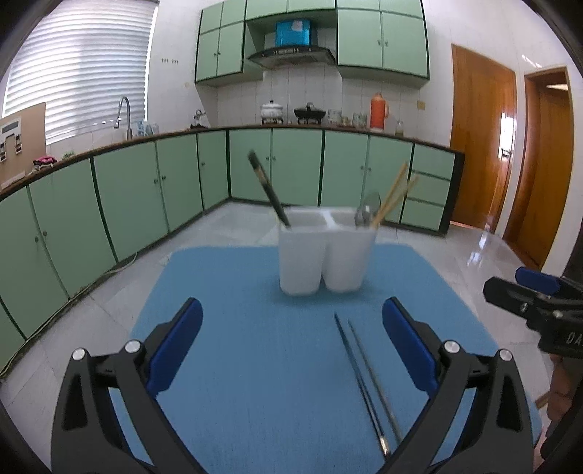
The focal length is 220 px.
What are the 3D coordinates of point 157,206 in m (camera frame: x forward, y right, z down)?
(1.349, -0.945, -0.230)

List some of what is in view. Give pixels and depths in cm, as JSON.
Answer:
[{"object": "orange flask", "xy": [379, 111], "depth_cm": 149.1}, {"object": "sink tap", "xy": [129, 121], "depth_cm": 122.2}, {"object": "blue mat", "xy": [237, 328], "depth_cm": 29.2}, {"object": "white two-compartment holder", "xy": [324, 255], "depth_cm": 33.2}, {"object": "counter", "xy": [146, 190], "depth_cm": 122.4}, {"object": "spoon", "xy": [368, 212], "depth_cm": 35.2}]

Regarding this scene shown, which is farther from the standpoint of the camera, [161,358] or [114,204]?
[114,204]

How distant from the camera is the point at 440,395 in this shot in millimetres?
44

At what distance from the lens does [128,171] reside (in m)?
1.052

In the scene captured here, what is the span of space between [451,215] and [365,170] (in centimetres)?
86.6

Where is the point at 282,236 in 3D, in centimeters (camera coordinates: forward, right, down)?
(31.3, -1.4, -0.4)

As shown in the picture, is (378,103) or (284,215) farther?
(378,103)

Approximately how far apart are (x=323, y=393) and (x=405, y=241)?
5.460 ft

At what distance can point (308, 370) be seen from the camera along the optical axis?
238mm

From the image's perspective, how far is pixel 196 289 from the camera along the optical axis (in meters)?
0.357

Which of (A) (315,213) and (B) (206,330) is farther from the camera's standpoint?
(A) (315,213)

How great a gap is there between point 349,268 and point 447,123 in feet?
7.602

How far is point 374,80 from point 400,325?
94.01 inches

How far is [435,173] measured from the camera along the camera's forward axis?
4.852 feet

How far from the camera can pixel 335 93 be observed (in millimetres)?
1922

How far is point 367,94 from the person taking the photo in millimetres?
1819

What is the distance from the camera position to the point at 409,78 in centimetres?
136.4
